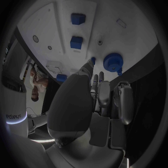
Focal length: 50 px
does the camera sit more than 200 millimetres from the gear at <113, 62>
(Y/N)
N

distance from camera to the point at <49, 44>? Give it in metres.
I'd estimate 0.089 metres.

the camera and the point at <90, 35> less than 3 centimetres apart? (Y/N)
N

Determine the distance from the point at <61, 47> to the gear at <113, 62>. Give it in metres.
0.141 metres

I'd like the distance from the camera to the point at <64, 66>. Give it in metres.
Close to 0.193 metres.

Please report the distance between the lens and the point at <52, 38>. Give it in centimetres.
The point at <52, 38> sits about 7.7 centimetres away.

